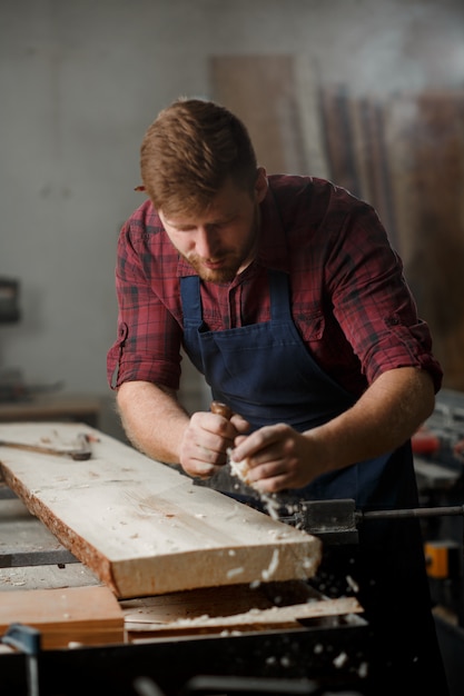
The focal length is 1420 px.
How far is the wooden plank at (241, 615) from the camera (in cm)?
184.8
